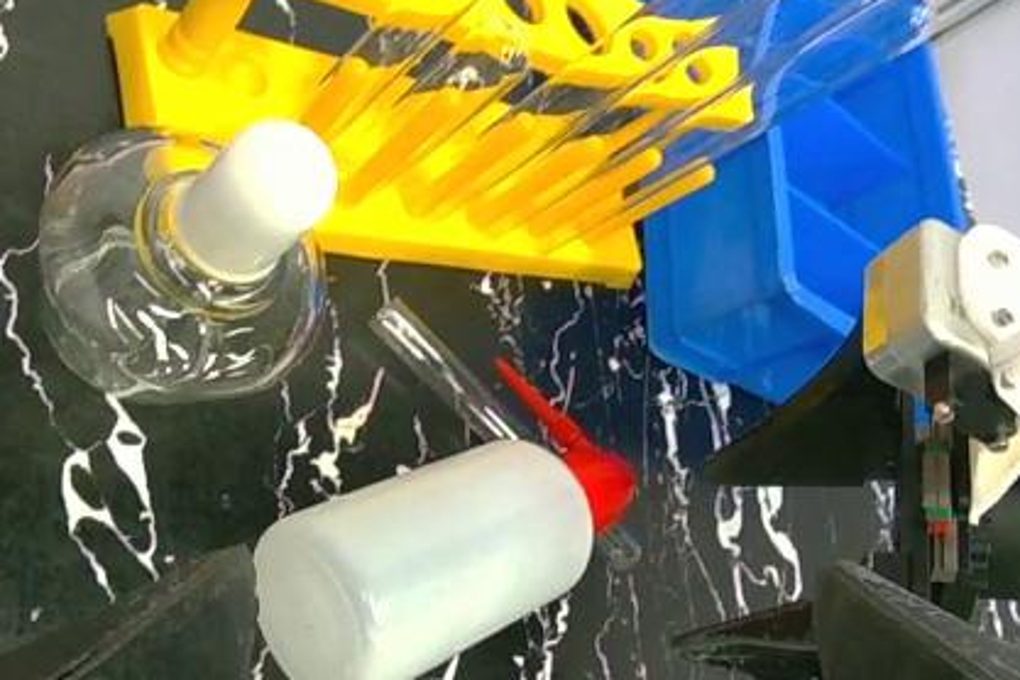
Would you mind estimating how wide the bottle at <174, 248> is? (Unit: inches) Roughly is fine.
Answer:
3
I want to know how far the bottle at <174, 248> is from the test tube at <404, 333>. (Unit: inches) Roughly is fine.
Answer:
5
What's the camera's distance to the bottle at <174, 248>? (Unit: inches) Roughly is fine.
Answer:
9
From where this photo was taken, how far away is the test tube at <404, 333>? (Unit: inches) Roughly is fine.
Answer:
14
